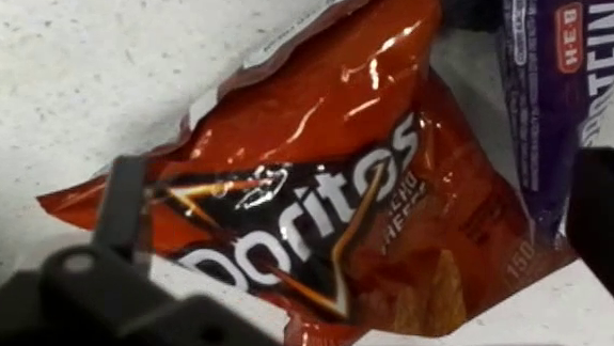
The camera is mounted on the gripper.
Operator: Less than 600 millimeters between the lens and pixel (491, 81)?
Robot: Yep
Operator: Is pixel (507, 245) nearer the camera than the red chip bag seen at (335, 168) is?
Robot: Nope
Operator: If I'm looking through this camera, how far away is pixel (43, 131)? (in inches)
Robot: About 10.8 inches
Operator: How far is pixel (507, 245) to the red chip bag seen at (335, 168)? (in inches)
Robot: About 3.1 inches
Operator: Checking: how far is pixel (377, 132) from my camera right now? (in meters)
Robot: About 0.212 meters
